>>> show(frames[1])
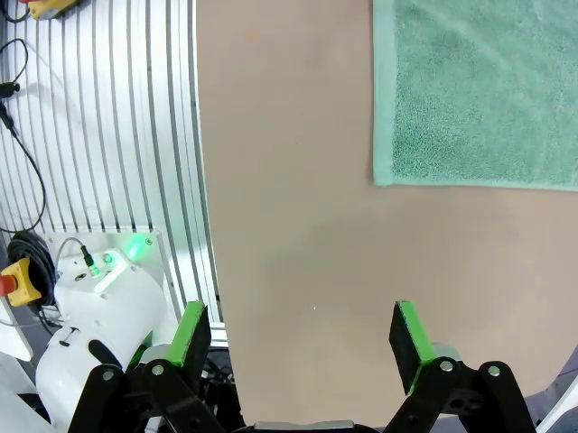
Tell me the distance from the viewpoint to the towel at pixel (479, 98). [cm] Approx. 24.7 centimetres
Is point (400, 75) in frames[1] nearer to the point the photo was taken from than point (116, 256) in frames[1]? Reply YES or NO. YES
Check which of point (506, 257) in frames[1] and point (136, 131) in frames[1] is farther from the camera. Point (136, 131) in frames[1]
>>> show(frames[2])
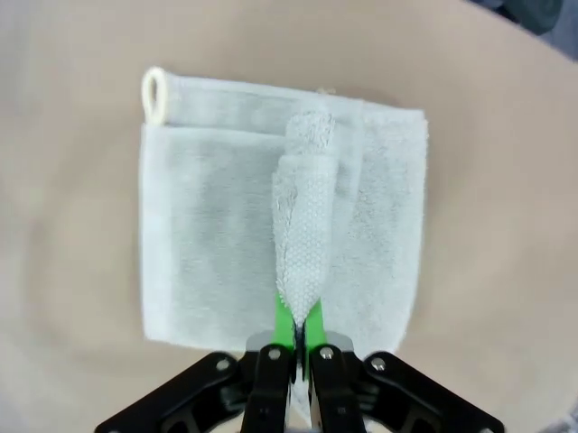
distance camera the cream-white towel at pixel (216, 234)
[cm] Approx. 21.7 centimetres
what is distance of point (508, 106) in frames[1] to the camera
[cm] Approx. 24.7 centimetres
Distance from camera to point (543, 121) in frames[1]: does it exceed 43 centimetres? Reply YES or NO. NO
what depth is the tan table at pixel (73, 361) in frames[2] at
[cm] Approx. 23.0 centimetres
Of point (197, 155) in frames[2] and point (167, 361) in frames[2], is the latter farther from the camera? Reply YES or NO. YES
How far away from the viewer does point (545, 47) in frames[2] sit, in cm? Approx. 21.1 centimetres
